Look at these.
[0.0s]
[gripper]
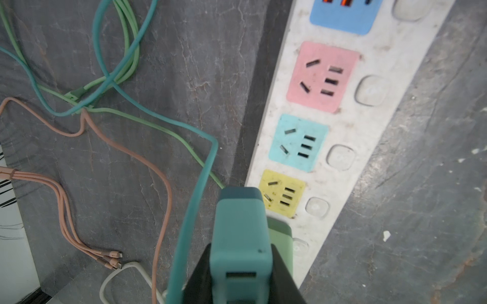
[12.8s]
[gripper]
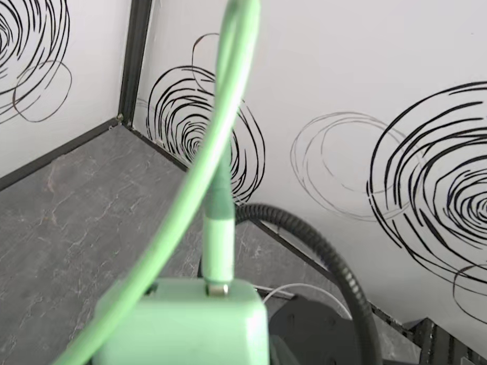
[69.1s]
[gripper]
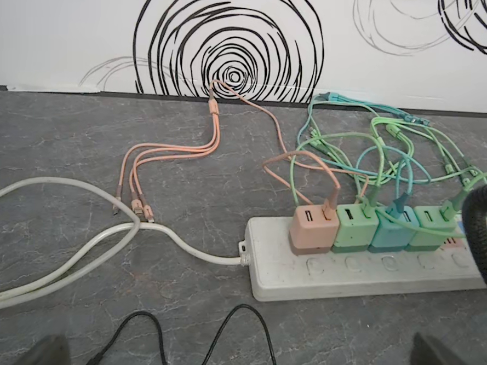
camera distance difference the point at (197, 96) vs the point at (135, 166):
15 cm.
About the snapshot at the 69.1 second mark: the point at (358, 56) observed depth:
61 cm.
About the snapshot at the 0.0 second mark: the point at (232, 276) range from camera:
7 cm.
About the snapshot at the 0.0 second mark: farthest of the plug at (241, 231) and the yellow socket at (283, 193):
The yellow socket.
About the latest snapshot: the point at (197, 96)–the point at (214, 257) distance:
31 cm.
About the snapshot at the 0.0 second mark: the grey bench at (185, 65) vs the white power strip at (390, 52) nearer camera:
The white power strip.
